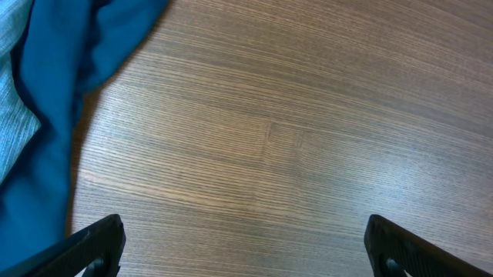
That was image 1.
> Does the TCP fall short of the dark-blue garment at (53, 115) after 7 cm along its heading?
yes
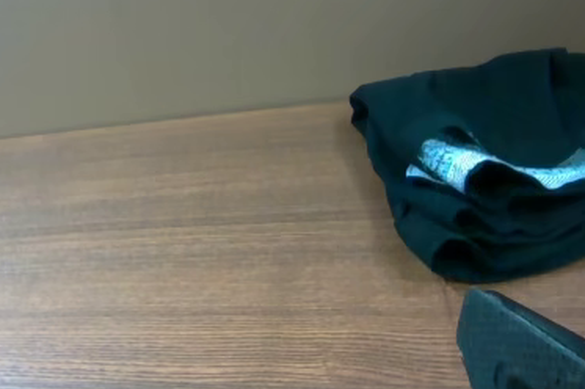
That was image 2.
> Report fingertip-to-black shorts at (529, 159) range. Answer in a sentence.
The distance from the fingertips to the black shorts at (529, 159) is 37.0 cm.
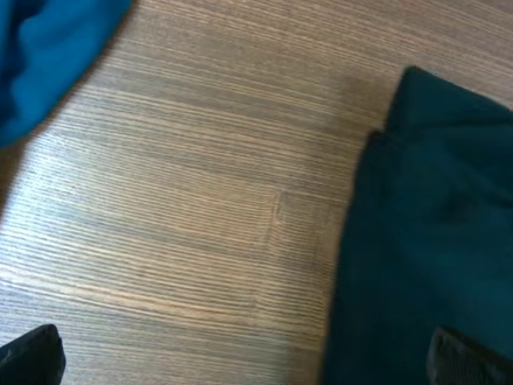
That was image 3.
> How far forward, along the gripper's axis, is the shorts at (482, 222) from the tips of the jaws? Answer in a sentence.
The along-axis distance from the fingertips to the shorts at (482, 222) works out to 18.4 cm.
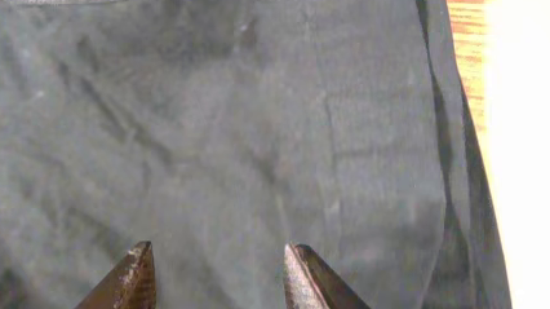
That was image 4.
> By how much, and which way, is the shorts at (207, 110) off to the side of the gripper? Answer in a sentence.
The side offset from the fingertips to the shorts at (207, 110) works out to 1.3 cm left.
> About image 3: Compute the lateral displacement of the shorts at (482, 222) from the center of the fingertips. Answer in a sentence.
The left-right offset of the shorts at (482, 222) with respect to the end effector is 17.9 cm right.
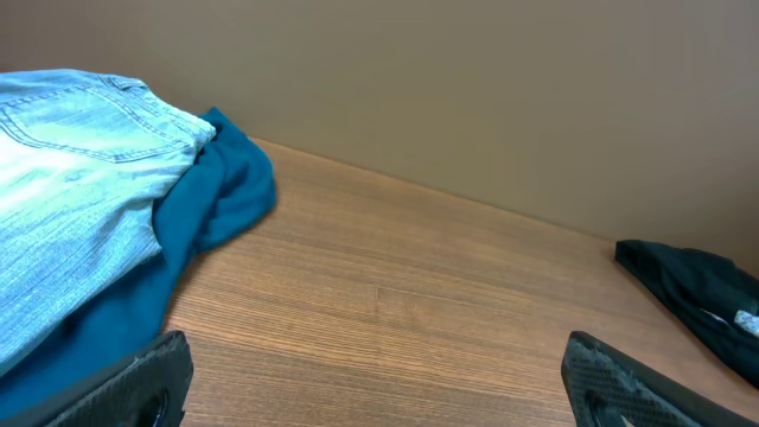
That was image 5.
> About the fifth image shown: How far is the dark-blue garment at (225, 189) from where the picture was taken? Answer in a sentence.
The distance from the camera to the dark-blue garment at (225, 189) is 41.0 cm.
